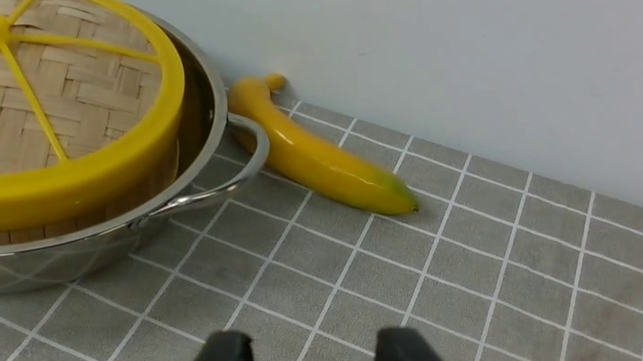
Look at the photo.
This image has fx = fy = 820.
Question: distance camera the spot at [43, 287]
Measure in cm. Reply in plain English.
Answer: I'd estimate 42.4 centimeters.

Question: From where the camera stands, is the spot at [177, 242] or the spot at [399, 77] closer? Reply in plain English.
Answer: The spot at [177, 242], it seems.

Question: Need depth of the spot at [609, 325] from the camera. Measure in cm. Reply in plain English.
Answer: 47.4 centimeters.

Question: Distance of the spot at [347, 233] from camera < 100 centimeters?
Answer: yes

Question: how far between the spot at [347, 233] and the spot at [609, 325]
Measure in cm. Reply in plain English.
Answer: It comes to 15.5 centimeters.

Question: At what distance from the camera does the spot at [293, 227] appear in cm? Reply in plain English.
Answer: Its depth is about 48.7 centimeters.

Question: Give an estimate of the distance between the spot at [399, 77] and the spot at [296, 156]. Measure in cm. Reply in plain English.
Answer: ~10.6 centimeters

